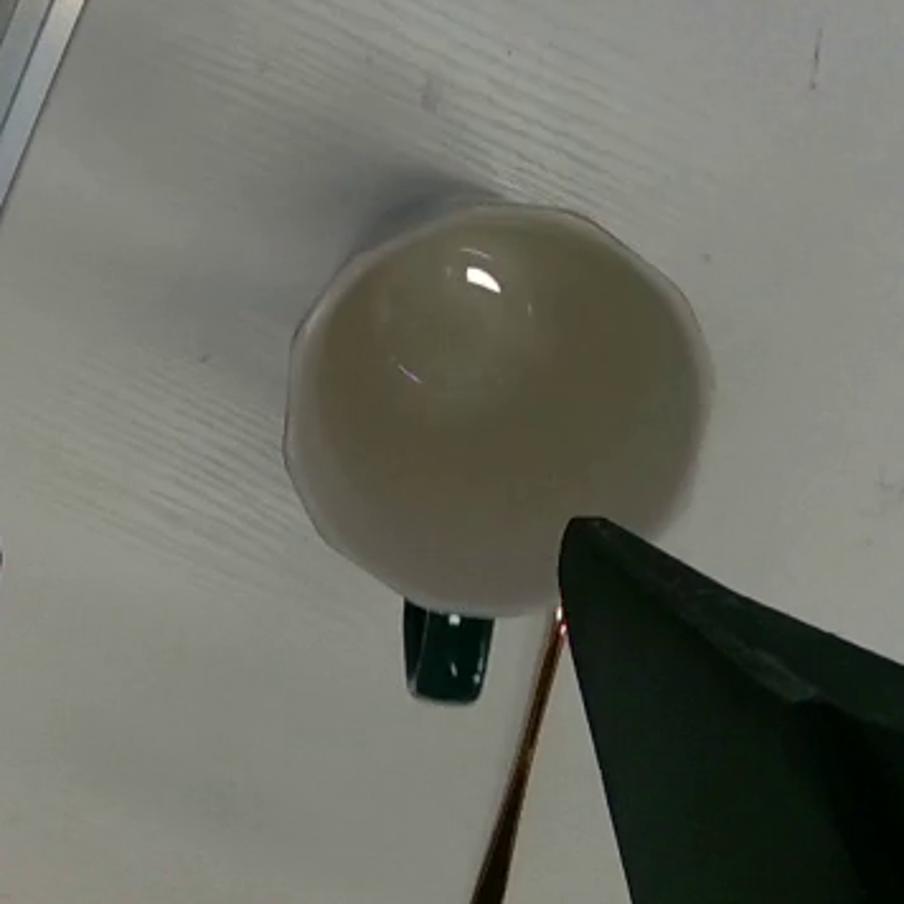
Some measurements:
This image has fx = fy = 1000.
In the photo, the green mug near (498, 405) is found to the right of the gripper.
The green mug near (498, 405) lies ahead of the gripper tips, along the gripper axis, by 4.6cm.
